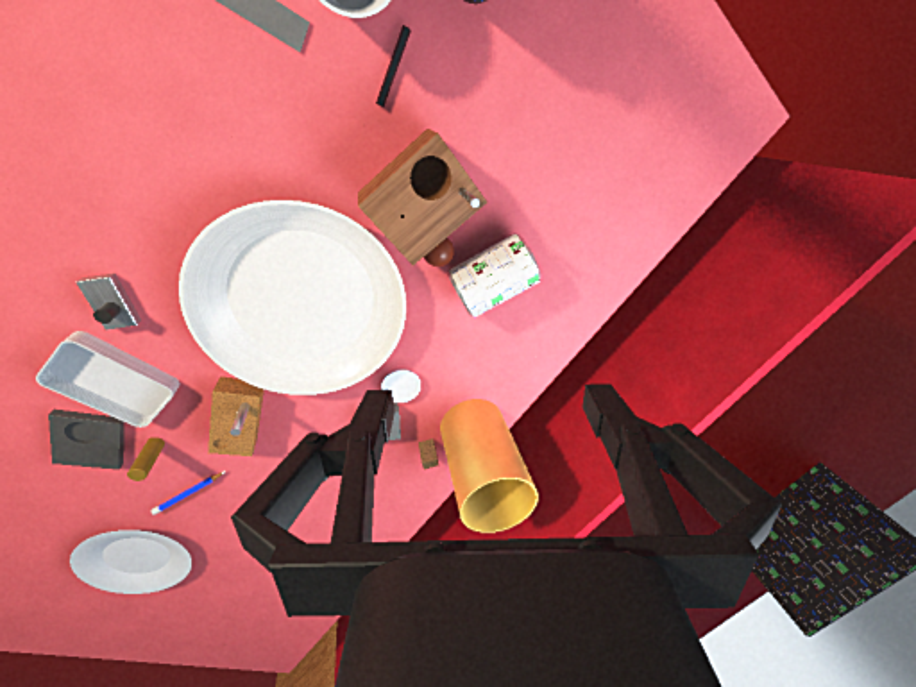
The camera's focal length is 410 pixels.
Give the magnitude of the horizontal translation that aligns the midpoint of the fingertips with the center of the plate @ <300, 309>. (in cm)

19.5

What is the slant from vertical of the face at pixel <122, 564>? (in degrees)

88

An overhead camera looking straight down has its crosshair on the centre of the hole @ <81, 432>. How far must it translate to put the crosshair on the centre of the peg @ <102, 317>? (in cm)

21.6

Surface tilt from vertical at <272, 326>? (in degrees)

90

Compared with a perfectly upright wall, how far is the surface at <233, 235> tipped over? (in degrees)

52

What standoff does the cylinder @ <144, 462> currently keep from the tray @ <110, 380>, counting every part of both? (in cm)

4.1

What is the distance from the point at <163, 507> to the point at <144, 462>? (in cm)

15.2

